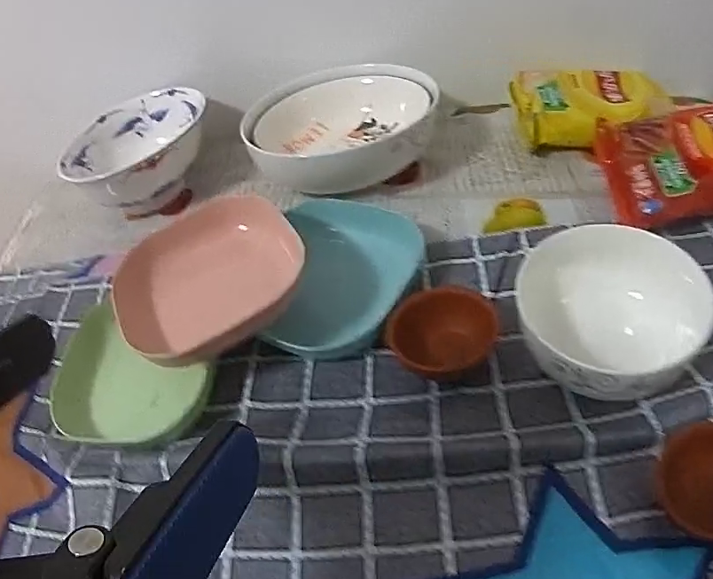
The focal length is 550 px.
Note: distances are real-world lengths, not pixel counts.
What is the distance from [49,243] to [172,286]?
0.270 metres

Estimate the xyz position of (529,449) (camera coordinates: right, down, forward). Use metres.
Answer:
(0.094, 0.092, 0.287)

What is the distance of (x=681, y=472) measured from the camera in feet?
0.808

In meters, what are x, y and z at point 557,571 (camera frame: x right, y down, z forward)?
(0.096, 0.149, 0.243)

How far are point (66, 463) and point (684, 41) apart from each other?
757 millimetres

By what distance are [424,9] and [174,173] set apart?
31.6cm

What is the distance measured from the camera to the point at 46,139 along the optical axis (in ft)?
2.160

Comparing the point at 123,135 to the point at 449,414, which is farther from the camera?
the point at 123,135

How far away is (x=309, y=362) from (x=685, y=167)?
0.336 m

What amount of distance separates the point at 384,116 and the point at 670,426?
431 mm

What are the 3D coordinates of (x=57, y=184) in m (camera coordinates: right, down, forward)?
(-0.424, -0.135, 0.668)

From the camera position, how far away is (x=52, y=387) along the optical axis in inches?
14.74

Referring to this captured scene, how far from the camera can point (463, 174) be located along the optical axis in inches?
20.06

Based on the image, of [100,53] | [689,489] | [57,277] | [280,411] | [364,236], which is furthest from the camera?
[100,53]

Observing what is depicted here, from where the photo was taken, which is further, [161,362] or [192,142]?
[192,142]

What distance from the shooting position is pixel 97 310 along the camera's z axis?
16.92 inches

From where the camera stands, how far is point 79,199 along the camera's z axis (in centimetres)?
62.3

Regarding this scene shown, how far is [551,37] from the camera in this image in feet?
1.793

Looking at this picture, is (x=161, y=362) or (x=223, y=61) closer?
(x=161, y=362)

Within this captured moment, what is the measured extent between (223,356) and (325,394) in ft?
0.295

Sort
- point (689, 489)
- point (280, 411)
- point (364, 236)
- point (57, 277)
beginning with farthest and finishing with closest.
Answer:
point (57, 277), point (364, 236), point (280, 411), point (689, 489)

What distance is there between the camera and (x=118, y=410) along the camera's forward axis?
383 millimetres

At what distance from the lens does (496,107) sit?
59.4cm
